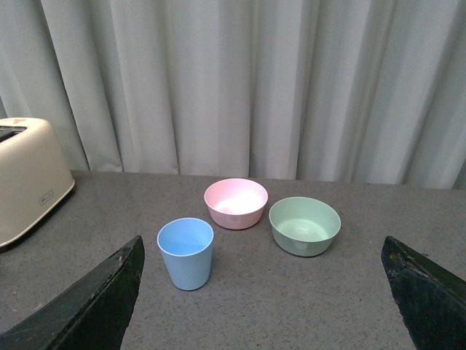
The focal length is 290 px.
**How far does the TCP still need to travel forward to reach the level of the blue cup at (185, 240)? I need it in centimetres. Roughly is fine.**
25 cm.

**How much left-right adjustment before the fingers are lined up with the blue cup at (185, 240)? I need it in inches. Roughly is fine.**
3 in to the left.

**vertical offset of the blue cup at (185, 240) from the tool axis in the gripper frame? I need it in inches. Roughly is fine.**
9 in down.

